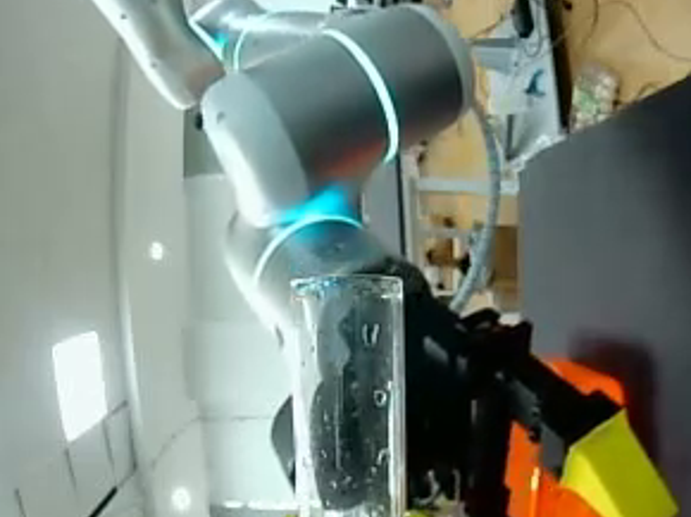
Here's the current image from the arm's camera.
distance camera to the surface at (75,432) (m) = 2.65
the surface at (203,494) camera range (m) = 5.02
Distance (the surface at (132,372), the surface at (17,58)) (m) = 2.43
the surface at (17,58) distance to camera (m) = 2.21
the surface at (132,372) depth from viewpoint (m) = 3.57
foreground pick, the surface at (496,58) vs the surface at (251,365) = surface at (496,58)
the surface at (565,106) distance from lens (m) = 1.89
